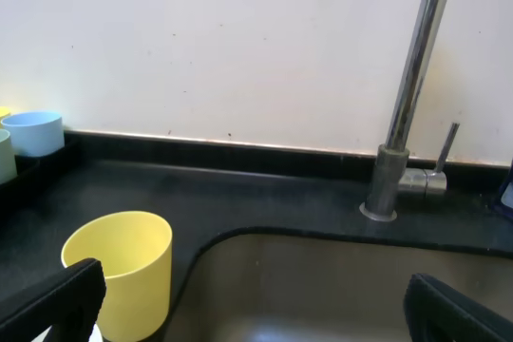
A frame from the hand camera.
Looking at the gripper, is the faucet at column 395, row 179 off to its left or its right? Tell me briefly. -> My answer: right.
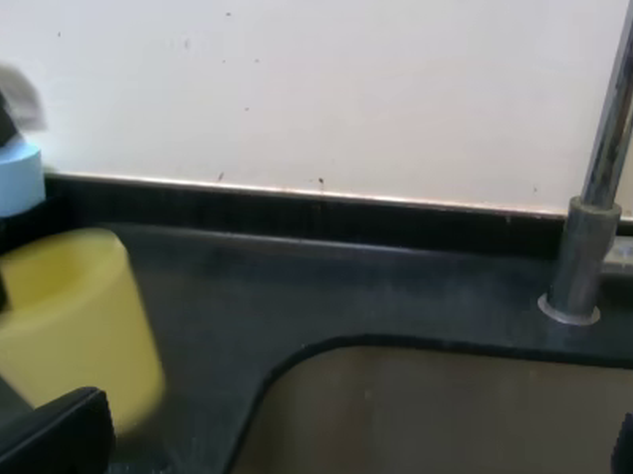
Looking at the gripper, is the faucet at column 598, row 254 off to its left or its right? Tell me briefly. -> My answer: right.
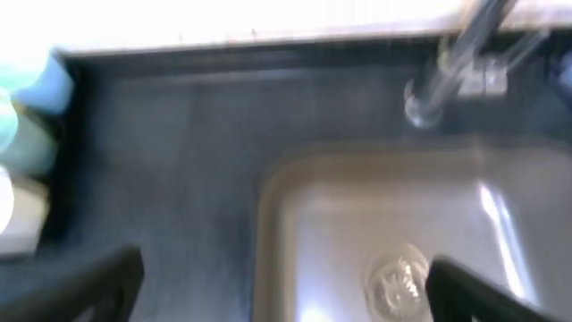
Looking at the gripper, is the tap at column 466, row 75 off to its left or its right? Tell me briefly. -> My answer: right.
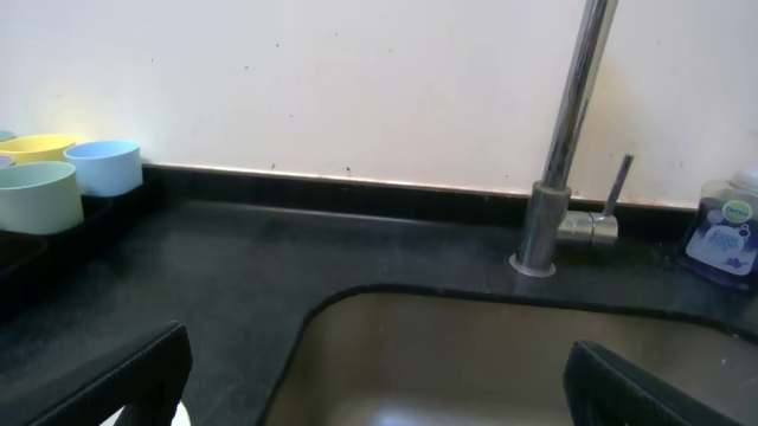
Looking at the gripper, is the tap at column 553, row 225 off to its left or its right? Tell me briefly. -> My answer: right.
